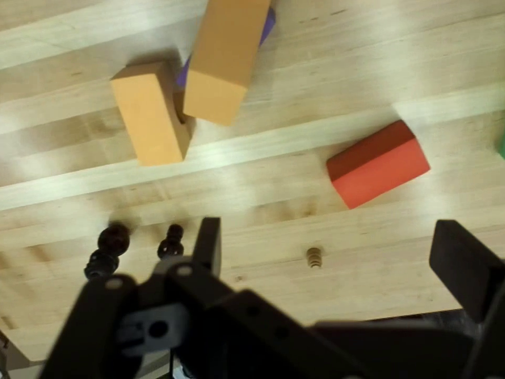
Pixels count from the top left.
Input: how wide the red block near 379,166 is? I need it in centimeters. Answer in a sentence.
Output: In reality, the red block near 379,166 is 5.1 cm wide.
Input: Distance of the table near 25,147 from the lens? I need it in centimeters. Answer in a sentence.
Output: Looking through the camera, the table near 25,147 is about 36.4 cm away.
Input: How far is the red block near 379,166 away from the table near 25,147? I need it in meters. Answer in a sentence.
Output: The estimated distance from the table near 25,147 to the red block near 379,166 is 0.323 m.
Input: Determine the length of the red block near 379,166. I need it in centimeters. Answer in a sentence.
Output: The actual length of the red block near 379,166 is close to 7.5 cm.
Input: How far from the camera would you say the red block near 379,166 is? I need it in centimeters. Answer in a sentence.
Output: In this image, the depth of the red block near 379,166 is roughly 31.7 cm.
